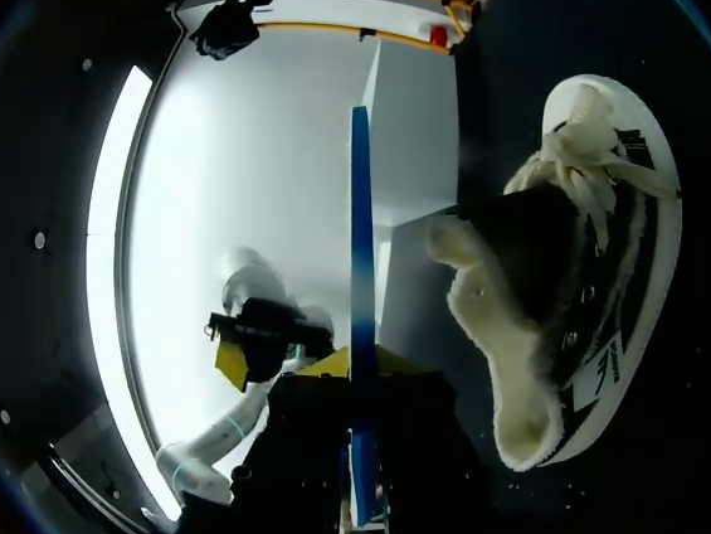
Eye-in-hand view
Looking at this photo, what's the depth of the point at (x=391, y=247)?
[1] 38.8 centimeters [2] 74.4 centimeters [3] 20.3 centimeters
[2]
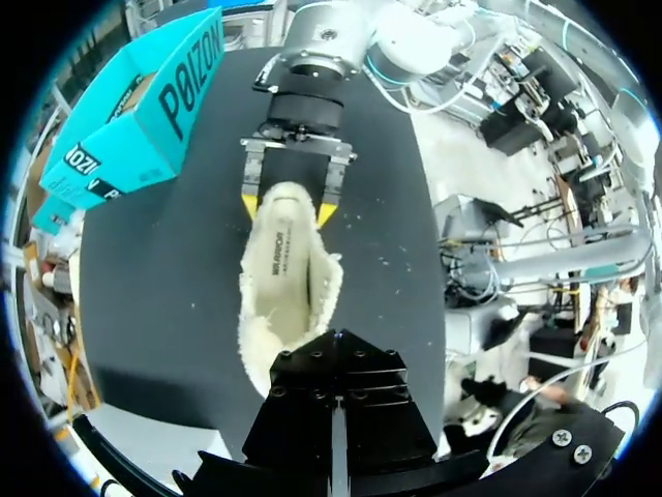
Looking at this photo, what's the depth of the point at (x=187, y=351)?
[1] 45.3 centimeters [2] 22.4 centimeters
[2]
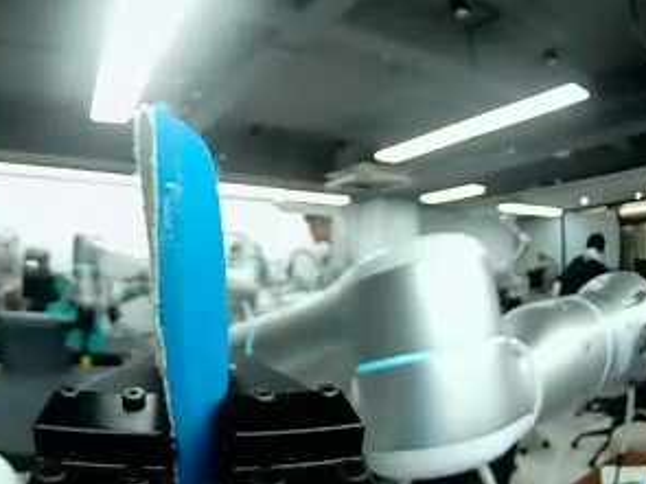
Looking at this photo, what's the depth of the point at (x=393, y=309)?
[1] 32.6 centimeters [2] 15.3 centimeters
[1]
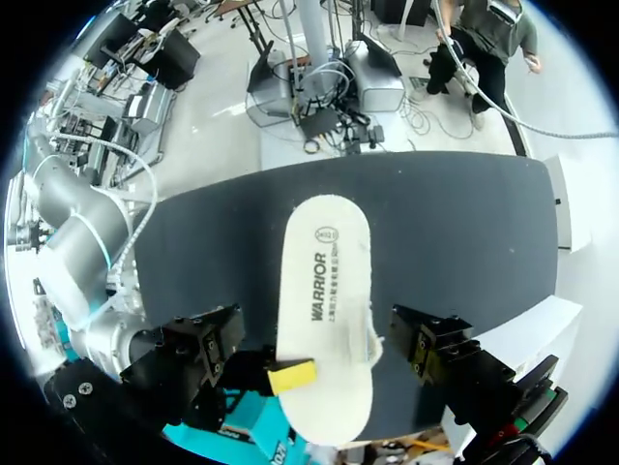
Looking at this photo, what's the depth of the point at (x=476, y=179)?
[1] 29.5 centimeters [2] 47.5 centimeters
[1]
